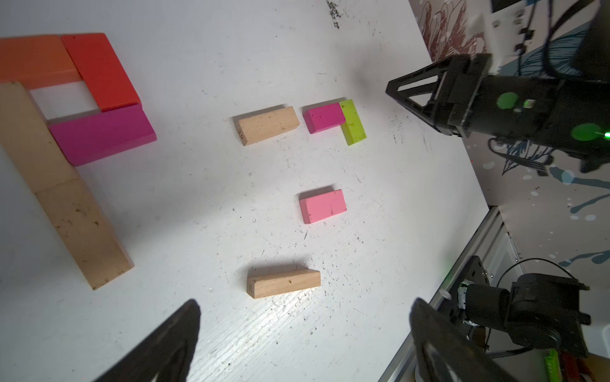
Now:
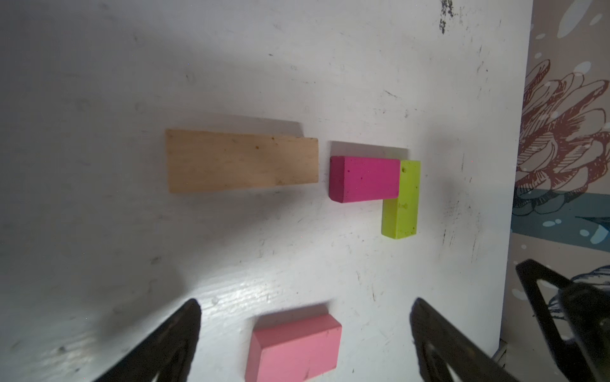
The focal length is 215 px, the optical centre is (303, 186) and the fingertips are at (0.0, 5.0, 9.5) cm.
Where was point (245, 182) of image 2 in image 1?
[270, 131]
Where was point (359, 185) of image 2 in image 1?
[321, 120]
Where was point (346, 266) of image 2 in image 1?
[334, 166]
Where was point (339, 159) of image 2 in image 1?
[306, 112]
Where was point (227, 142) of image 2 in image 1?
[258, 118]
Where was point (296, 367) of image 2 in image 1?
[325, 208]
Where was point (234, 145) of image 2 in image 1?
[261, 118]
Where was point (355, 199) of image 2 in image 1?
[322, 128]
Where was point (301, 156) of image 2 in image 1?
[288, 115]
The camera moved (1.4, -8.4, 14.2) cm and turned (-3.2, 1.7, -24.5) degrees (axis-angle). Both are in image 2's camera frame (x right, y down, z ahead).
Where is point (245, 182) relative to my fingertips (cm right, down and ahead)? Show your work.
Match in image 1: (270, 131)
Lens distortion: small
Corrected for the turn = (270, 131) rotated by (3.2, -1.7, 24.5) degrees = (292, 108)
Shift in y = 108 − 182 = -74 px
Pixels from centre = 108 − 186 = -78 px
Depth = (focal length × move down − pixels from centre × move ahead) / shift = (215 × (-8.4) − (-78) × 14.2) / (-74) = (-1806 − (-1107.6)) / (-74) = -698.4 / (-74) = 9.4 cm
Right of the camera = (x − centre x) × depth / focal length = (245 − 303) × 9.4 / 215 = -2.5 cm
Down from the camera = (y − centre y) × depth / focal length = (182 − 186) × 9.4 / 215 = -0.2 cm
Offset = (right, down, depth) − fingertips = (-2.5, -0.2, 9.4) − (0.0, 5.0, 9.5) = (-2.5, -5.2, -0.1) cm
Between the fingers? no
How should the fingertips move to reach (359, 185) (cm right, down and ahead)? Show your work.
Match in image 1: (321, 120)
Lens distortion: small, but non-square pixels can throw off triangulation
Depth by eye ≈ 14.5 cm
Right of the camera = (x − centre x) × depth / focal length = (359 − 303) × 14.5 / 215 = 3.8 cm
Down from the camera = (y − centre y) × depth / focal length = (185 − 186) × 14.5 / 215 = -0.1 cm
Offset = (right, down, depth) − fingertips = (3.8, -0.1, 14.5) − (0.0, 5.0, 9.5) = (3.8, -5.1, 5.0) cm
Between the fingers? no
